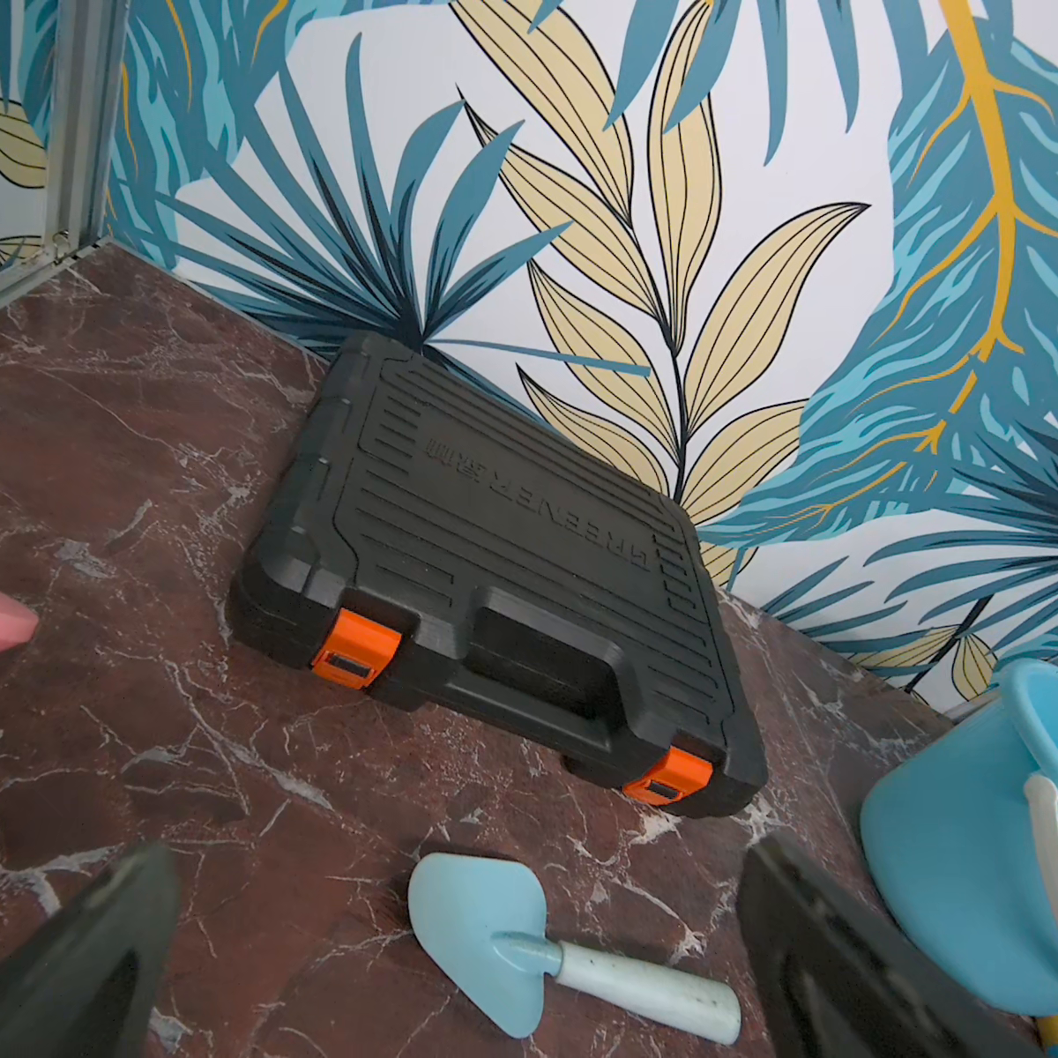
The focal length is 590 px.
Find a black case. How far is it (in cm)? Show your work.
Location: (443, 519)
Opposite edges: (282, 477), (740, 685)
Apparent span = √((740 - 282)² + (685 - 477)²) = 503 px
Physical span ≈ 35.0 cm
Depth = focal length · physical span / apparent span = 590 · 35.0 / 503 = 41.1 cm
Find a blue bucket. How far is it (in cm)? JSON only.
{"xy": [972, 931], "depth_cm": 43.6}
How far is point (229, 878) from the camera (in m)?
0.273
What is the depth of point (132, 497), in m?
0.369
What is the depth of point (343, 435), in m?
0.384
